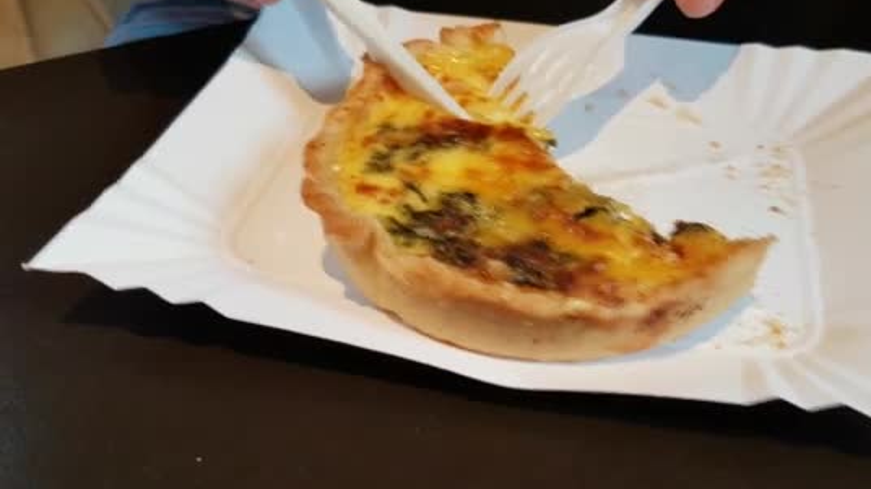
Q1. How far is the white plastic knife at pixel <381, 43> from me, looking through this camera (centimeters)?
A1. approx. 49.2cm

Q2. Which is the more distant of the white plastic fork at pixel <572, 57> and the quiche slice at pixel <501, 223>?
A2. the white plastic fork

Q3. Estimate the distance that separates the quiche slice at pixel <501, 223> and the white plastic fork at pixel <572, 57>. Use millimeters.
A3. approx. 95mm

